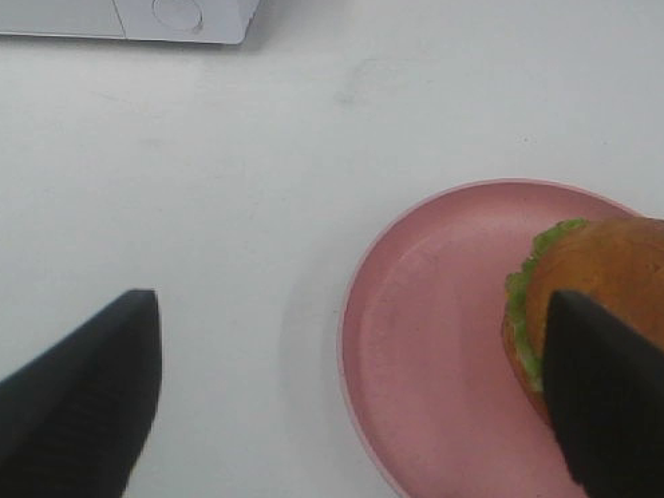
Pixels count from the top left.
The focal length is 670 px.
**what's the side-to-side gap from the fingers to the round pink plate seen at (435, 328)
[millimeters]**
right by 49 millimeters

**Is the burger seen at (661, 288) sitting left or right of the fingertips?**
right

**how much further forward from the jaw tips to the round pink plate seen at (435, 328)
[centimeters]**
21.1 centimeters

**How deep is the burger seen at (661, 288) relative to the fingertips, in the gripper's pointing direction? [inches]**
5.4 inches

